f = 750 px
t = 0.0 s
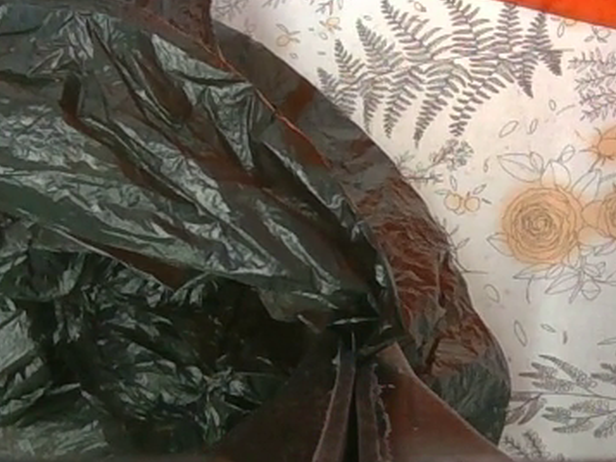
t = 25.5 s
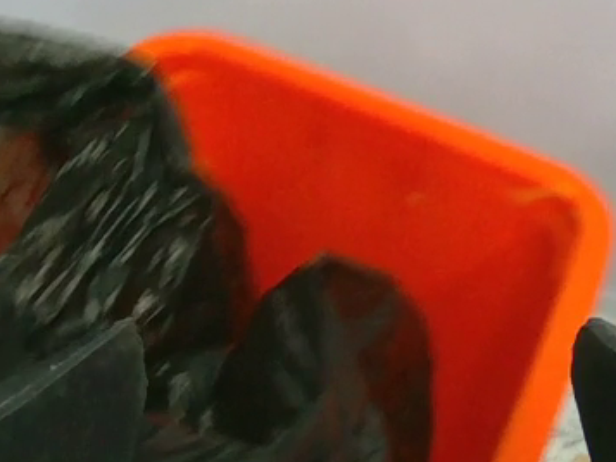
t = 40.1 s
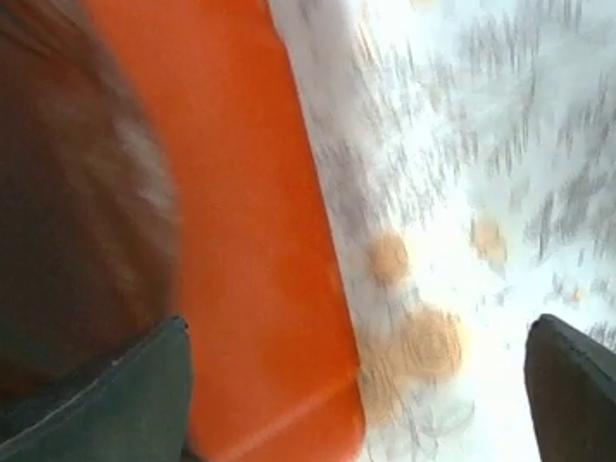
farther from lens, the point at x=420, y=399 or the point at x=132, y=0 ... point at x=420, y=399
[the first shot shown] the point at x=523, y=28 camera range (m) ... 0.411
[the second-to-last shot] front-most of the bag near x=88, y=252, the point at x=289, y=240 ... bag near x=88, y=252
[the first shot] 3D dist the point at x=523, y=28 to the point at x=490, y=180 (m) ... 0.092
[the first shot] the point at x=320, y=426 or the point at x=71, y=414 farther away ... point at x=71, y=414
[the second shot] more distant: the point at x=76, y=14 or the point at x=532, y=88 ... point at x=76, y=14
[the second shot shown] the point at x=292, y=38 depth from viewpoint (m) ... 0.775
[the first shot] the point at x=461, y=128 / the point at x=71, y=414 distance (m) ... 0.253
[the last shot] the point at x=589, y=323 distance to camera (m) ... 0.261
